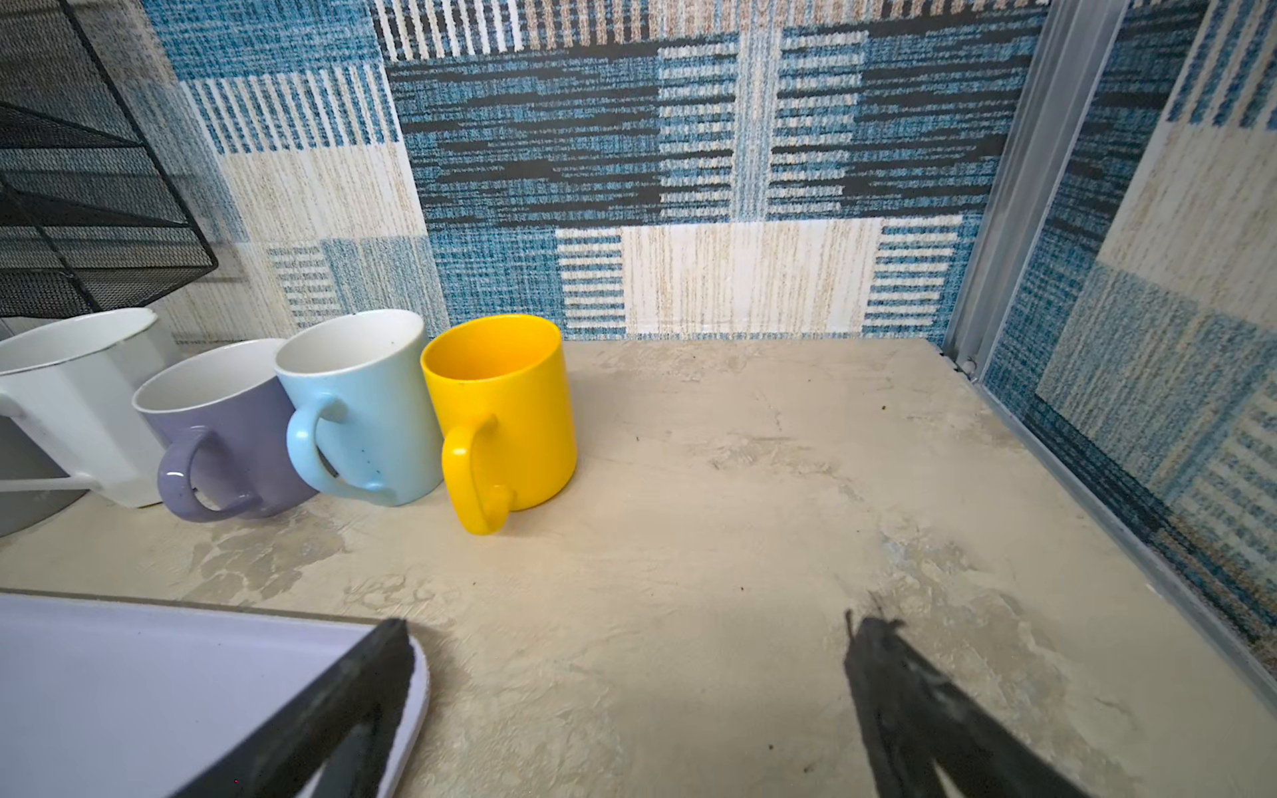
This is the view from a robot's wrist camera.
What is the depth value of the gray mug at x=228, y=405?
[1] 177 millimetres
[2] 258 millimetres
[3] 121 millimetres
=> 2
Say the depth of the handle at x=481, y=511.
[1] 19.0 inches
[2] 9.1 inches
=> 2
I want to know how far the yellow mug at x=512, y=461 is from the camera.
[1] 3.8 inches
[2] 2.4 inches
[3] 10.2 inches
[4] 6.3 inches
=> 3
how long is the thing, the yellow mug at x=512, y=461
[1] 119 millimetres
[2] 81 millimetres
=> 1
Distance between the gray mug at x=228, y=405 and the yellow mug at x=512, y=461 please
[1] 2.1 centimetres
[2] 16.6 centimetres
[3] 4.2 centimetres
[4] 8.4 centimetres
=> 2
